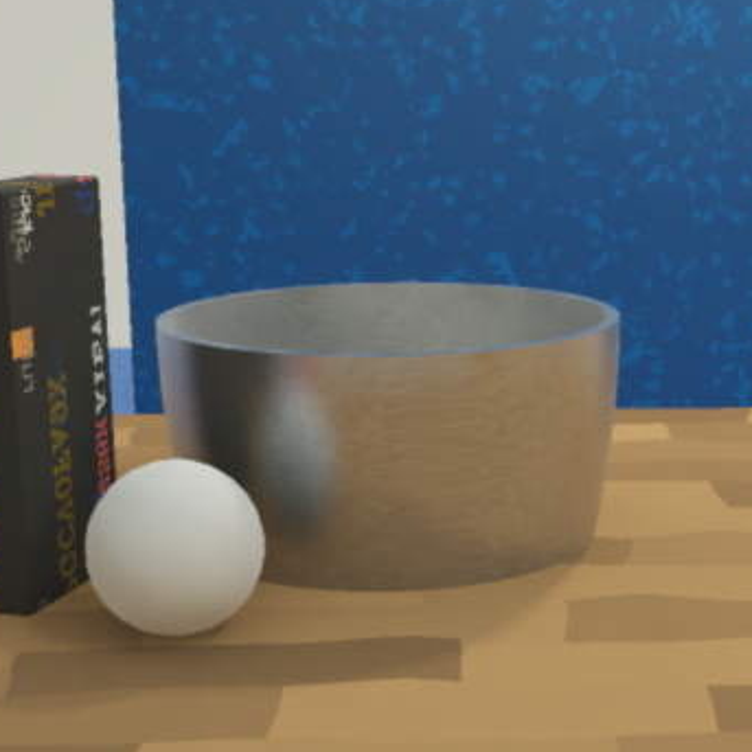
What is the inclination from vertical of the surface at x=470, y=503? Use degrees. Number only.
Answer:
8
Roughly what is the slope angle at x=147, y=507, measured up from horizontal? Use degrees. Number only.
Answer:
47
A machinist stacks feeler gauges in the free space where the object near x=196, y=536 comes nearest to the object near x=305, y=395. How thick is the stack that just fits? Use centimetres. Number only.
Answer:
1.5
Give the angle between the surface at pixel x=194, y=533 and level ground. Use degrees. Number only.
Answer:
66
